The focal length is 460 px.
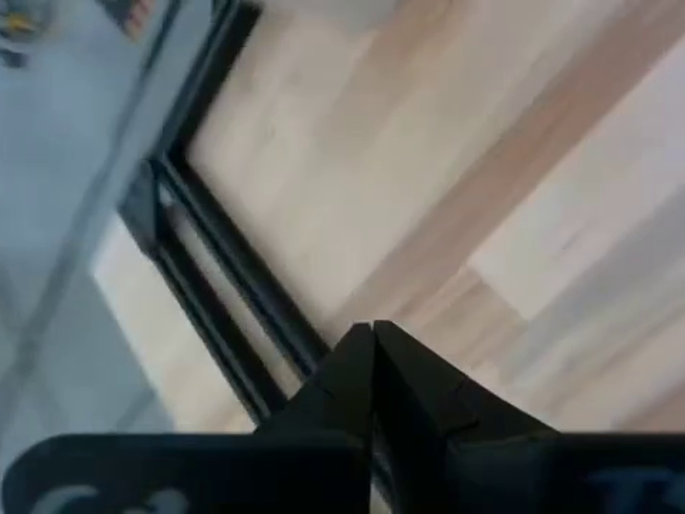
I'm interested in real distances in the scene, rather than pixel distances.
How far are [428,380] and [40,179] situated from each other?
2.205m

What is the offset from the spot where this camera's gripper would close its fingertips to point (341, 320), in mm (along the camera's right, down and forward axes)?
(-7, 22, 194)

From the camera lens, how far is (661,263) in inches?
8.11

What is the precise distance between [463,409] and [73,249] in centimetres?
195.4

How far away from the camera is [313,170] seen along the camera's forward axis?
1.022ft

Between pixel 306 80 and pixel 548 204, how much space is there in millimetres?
176

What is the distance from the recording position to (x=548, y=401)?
0.234 m

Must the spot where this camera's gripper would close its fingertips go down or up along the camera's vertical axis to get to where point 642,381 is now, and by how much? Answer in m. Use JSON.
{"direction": "down", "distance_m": 0.036}

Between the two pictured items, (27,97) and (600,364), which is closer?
(600,364)

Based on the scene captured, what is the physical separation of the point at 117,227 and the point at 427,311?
0.335m

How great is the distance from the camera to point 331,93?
30.1cm

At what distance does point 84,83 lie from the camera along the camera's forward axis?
5.926ft

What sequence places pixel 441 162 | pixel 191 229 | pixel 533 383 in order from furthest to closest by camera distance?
pixel 191 229 > pixel 441 162 > pixel 533 383

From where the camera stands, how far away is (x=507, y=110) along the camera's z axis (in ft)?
0.787

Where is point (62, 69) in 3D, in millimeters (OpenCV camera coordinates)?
(-1171, -783, 1879)

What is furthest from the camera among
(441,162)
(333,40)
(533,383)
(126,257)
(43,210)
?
(43,210)

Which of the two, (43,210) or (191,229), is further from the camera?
(43,210)

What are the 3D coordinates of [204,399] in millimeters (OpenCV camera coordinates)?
(-117, 120, 386)

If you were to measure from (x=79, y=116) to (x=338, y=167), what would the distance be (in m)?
1.881

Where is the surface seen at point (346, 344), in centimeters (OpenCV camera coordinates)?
(0.1, 1.7, 9.0)

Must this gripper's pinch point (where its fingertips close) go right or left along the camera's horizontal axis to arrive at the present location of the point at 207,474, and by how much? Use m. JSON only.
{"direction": "left", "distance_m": 0.017}

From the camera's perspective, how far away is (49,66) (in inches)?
75.81

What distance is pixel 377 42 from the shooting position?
280 mm

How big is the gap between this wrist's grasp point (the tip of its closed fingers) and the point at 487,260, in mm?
157

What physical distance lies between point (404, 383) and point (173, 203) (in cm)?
36.2

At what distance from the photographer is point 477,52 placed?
247 mm
